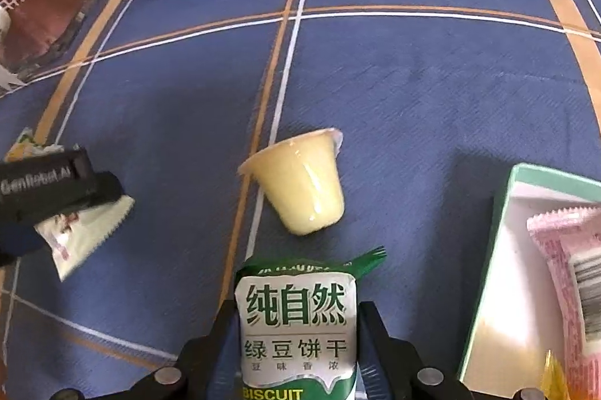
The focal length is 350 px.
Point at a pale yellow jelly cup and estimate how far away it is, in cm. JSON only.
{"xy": [300, 186], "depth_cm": 13.7}
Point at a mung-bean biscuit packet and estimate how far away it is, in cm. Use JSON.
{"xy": [297, 352], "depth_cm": 10.5}
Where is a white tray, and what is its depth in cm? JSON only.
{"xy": [489, 272], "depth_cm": 11.0}
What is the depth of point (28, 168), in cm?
9.9
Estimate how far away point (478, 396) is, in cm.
7.1
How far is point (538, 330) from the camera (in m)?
0.12
